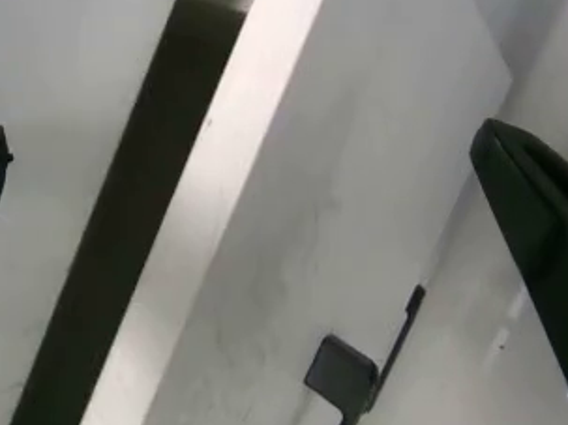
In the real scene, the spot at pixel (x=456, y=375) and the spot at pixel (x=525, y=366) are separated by 59 millimetres, point to point.
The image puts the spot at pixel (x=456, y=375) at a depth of 599 millimetres.
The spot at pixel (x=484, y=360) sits 593 millimetres from the camera.
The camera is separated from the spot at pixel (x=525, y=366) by 578 millimetres.
